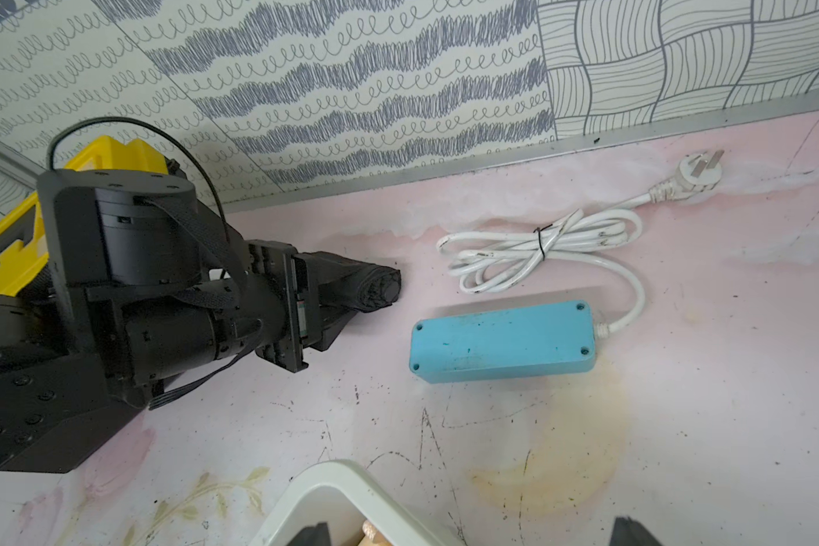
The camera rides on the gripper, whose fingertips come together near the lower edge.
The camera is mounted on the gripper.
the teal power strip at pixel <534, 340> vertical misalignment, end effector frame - down 66 millimeters
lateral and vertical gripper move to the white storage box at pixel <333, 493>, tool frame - left 72 millimeters, down 82 millimeters
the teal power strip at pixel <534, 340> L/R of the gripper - right
